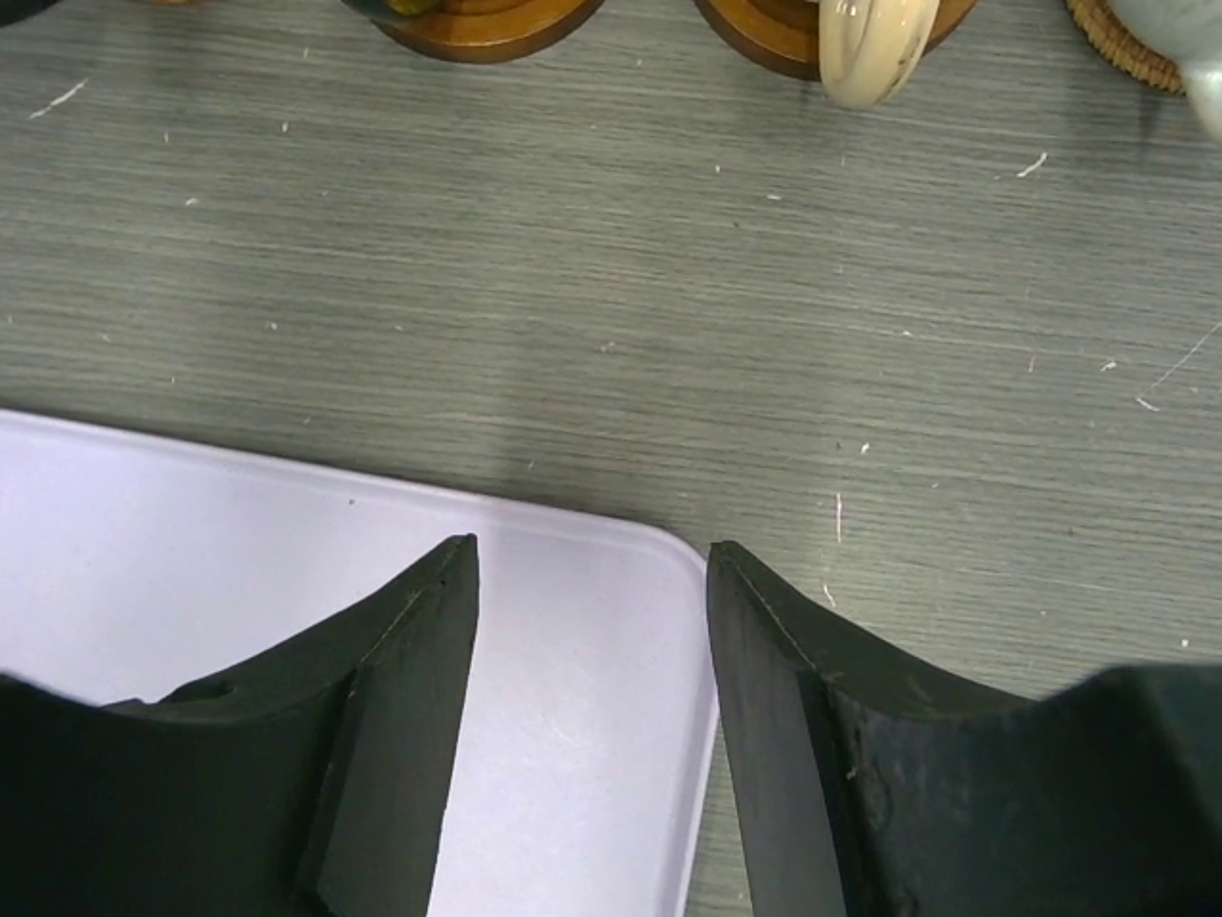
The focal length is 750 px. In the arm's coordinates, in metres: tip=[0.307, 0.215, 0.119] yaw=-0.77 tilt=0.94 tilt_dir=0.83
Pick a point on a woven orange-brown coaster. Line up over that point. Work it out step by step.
Woven orange-brown coaster: pixel (1152, 67)
Spot straight below the gripper: (608, 541)
Error right in the image ~ 0.180 m
Error up in the image ~ 0.156 m
Image right, in the arm's axes = (cos(yaw), sin(yaw)) = (cos(-0.77), sin(-0.77)) = (0.718, -0.696)
Image up, in the arm's axes = (-sin(yaw), cos(yaw)) = (0.696, 0.718)
Move = error right * image right + error up * image up = 0.180 * (0.718, -0.696) + 0.156 * (0.696, 0.718) = (0.238, -0.013) m
Goal = tip + move = (0.307, 0.215) + (0.238, -0.013) = (0.545, 0.202) m
Distance to move = sqrt(0.238**2 + (-0.013)**2) = 0.238 m
Lined up to begin with (within 0.02 m)? 0.238 >= 0.02, so no
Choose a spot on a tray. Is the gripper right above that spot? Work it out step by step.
Tray: pixel (159, 558)
Spot straight below the gripper: (608, 541)
Error right in the image ~ -0.157 m
Error up in the image ~ -0.006 m
Image right, in the arm's axes = (cos(yaw), sin(yaw)) = (cos(-0.77), sin(-0.77)) = (0.718, -0.696)
Image up, in the arm's axes = (-sin(yaw), cos(yaw)) = (0.696, 0.718)
Move = error right * image right + error up * image up = -0.157 * (0.718, -0.696) + (-0.006) * (0.696, 0.718) = (-0.117, 0.105) m
Goal = tip + move = (0.307, 0.215) + (-0.117, 0.105) = (0.190, 0.320) m
Distance to move = sqrt((-0.117)**2 + 0.105**2) = 0.157 m
Lined up (within 0.02 m)? 0.157 >= 0.02, so no
